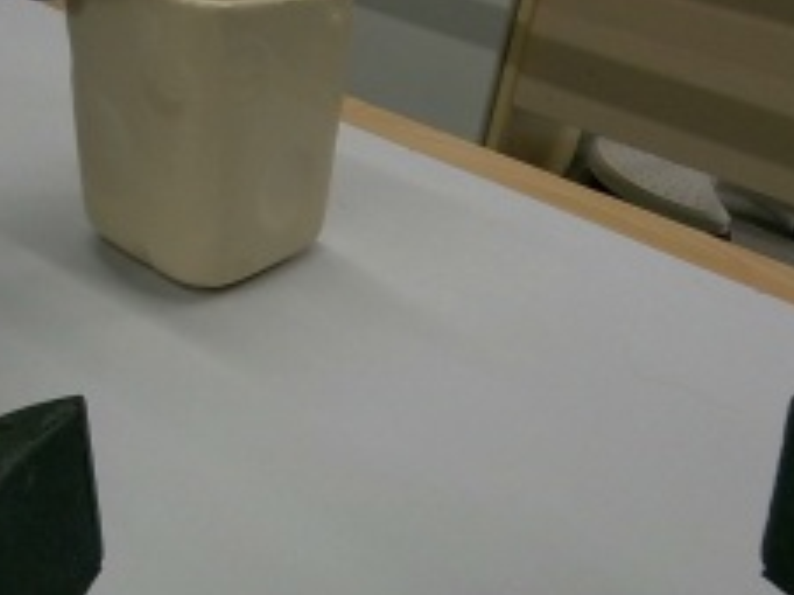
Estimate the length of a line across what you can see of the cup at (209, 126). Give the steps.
Actual size: about 9.7 cm
Opposite edges: (75, 126), (337, 126)
Size in the image = 337 - 75 = 262 px
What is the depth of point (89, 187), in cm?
29.7
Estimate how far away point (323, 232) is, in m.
0.347
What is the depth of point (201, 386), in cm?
25.3
